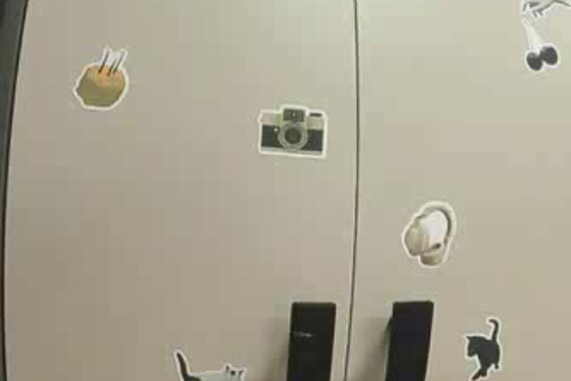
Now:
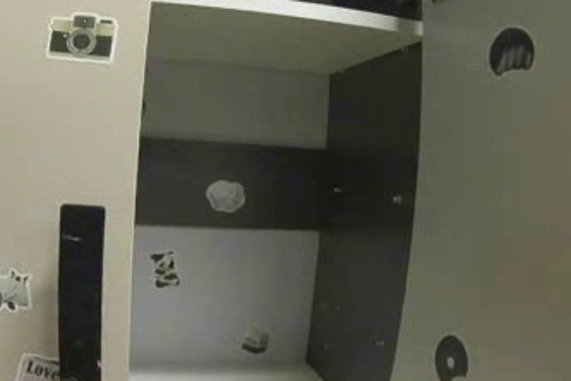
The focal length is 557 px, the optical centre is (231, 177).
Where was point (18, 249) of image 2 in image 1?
[232, 344]
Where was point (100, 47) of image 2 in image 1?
[312, 141]
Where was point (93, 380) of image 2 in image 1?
out of view
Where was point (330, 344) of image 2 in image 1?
out of view
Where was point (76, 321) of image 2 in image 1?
out of view
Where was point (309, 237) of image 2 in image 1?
hidden
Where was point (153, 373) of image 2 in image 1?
out of view
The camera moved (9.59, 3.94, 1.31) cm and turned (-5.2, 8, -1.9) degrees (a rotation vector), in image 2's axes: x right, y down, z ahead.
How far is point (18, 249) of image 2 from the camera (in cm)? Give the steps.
In image 1: (232, 344)
Lens distortion: too large to triangulate
Estimated depth: about 37.0 cm
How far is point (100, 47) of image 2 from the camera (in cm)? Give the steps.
In image 1: (312, 141)
Lens distortion: too large to triangulate
Estimated depth: about 37.3 cm
